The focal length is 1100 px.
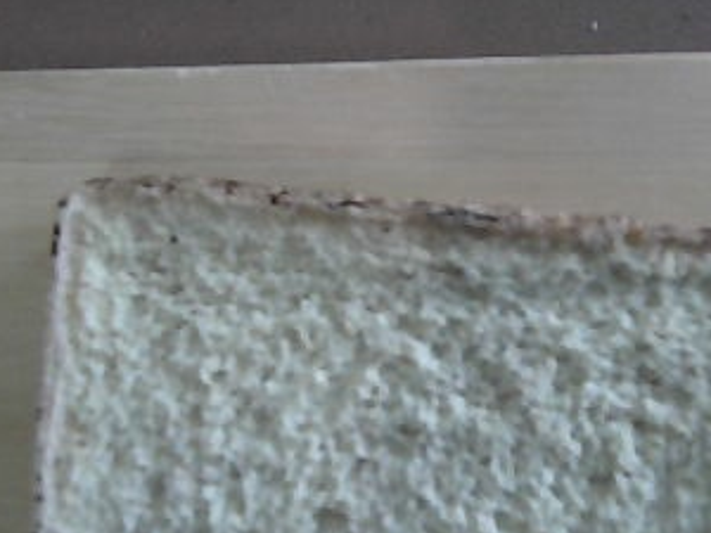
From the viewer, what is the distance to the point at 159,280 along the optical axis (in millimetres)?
170

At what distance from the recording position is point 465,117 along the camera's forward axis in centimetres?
17.2

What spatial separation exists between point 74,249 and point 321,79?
0.05 meters

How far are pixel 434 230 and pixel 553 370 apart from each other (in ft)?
0.09

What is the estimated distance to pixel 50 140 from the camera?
0.631 feet

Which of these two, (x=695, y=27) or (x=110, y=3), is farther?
(x=110, y=3)

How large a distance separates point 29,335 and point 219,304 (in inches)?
1.66

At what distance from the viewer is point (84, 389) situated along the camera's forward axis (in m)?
0.17

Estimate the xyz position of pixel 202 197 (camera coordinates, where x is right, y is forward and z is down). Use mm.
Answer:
(-23, 168, -10)

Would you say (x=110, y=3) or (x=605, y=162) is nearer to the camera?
(x=605, y=162)

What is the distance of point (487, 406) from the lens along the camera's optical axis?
0.16 meters

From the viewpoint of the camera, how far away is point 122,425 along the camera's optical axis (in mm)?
167

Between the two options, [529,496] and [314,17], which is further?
[314,17]

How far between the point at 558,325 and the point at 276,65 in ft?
0.21

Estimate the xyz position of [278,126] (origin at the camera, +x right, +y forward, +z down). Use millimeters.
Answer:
(-12, 181, -23)

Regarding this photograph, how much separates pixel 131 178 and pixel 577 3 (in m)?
0.08

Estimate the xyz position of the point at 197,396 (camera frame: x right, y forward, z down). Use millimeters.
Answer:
(-24, 166, 20)

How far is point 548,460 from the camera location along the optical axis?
15.6 centimetres

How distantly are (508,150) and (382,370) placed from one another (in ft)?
0.13

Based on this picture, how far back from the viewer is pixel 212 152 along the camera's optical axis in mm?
184

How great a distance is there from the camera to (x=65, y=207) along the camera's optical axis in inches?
6.83
